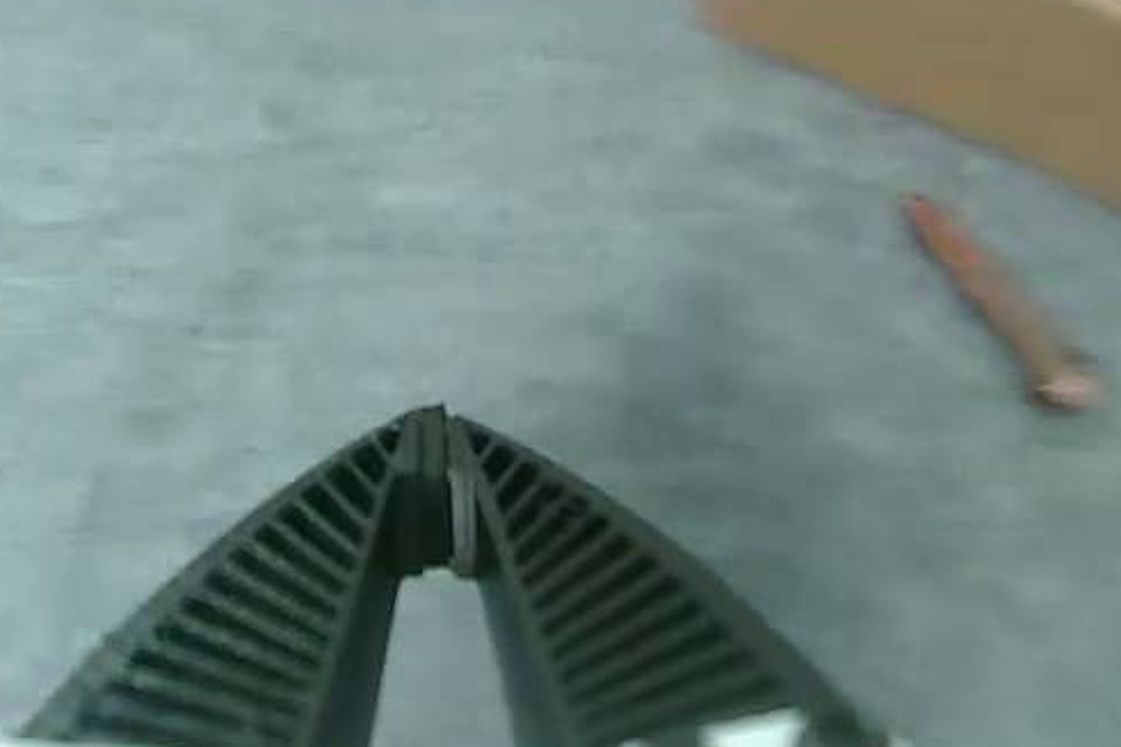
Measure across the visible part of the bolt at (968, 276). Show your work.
Actual size ~ 7.5 cm
Edge pixels: (904, 203), (1083, 407)
Apparent size = sqrt((1083 - 904)**2 + (407 - 203)**2) = 271 px
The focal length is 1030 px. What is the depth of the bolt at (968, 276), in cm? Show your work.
Depth = focal length * actual size / apparent size = 1030 * 7.5 / 271 = 28.5 cm
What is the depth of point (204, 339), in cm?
27.1
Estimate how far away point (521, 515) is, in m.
0.107
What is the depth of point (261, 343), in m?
0.273
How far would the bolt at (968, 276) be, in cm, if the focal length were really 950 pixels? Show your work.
Depth = focal length * actual size / apparent size = 950 * 7.5 / 271 = 26.3 cm
